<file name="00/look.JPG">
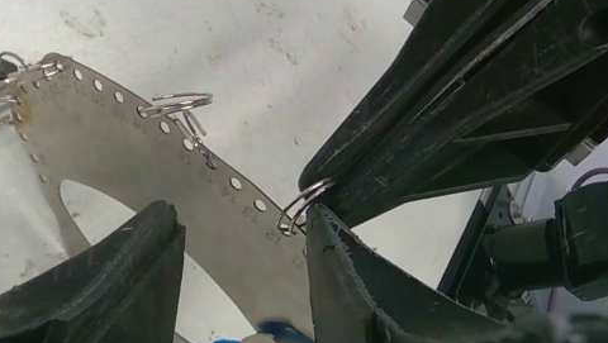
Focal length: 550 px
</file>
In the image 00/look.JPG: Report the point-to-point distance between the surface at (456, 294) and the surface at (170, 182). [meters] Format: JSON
{"result_m": 0.353}
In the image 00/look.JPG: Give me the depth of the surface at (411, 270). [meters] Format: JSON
{"result_m": 0.448}
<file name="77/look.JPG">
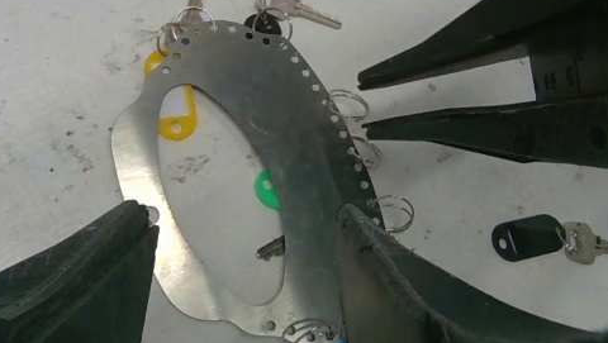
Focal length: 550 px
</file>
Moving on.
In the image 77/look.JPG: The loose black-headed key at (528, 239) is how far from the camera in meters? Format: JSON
{"result_m": 0.319}
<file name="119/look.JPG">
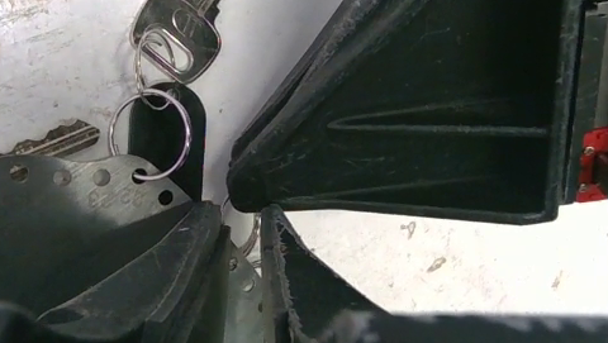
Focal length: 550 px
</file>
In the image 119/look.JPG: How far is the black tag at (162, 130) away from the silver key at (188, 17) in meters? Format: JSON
{"result_m": 0.033}
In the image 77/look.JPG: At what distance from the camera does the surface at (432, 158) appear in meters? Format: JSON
{"result_m": 0.317}
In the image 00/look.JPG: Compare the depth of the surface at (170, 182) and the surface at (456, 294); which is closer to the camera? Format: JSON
{"result": "surface at (170, 182)"}
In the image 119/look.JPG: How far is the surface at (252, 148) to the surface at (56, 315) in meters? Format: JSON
{"result_m": 0.074}
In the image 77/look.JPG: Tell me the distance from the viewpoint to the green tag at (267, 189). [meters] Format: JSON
{"result_m": 0.275}
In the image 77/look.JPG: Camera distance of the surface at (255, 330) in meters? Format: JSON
{"result_m": 0.250}
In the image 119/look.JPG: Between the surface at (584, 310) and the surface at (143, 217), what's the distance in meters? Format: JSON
{"result_m": 0.267}
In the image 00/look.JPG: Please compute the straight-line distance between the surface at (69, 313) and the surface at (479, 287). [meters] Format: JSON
{"result_m": 0.482}
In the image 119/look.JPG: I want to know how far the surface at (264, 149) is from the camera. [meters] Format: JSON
{"result_m": 0.136}
